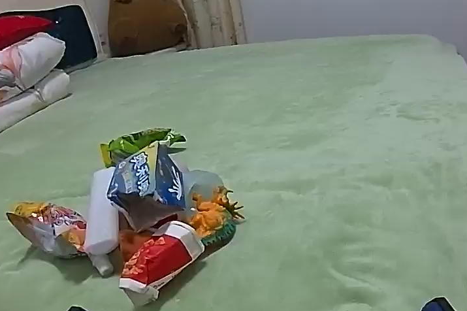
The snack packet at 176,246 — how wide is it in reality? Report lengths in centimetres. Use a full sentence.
The snack packet at 176,246 measures 3.8 cm across.
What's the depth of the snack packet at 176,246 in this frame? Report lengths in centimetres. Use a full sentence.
The estimated depth of the snack packet at 176,246 from the camera is 33.3 cm.
